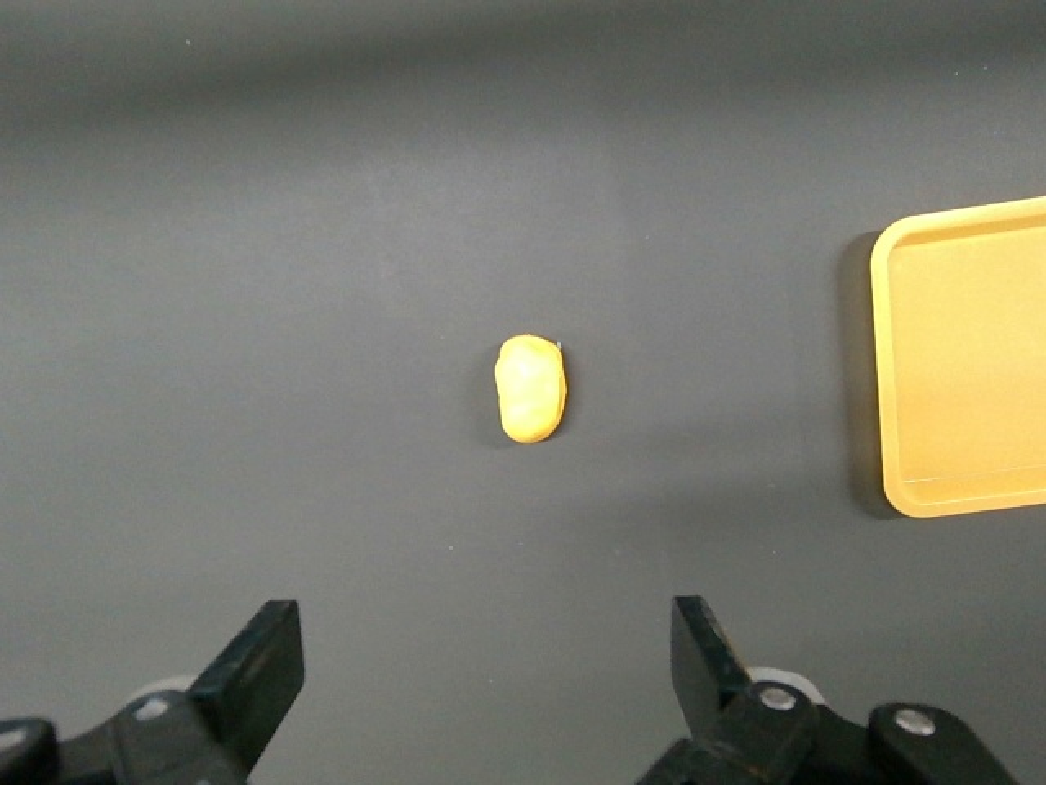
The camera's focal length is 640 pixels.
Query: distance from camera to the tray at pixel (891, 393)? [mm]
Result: 547
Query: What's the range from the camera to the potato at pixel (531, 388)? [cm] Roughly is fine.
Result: 53
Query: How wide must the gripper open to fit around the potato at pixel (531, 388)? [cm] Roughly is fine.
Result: 6
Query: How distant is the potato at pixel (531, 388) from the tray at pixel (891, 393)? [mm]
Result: 313
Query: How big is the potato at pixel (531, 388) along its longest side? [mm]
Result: 95
